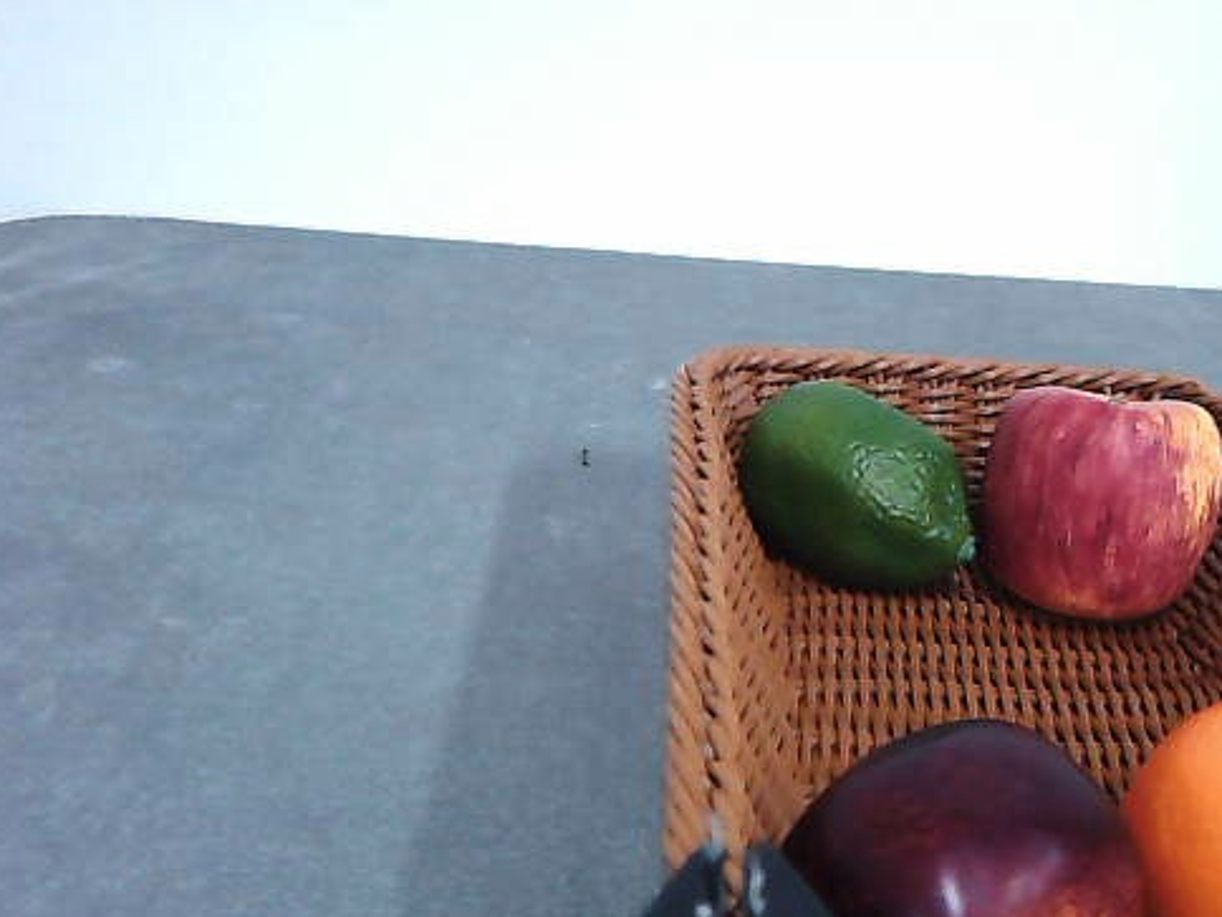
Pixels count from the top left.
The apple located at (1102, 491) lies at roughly 33.0 centimeters from the camera.
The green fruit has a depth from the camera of 34.9 centimeters.
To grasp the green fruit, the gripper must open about 8.0 centimeters.
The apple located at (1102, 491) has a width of 6.8 centimeters.
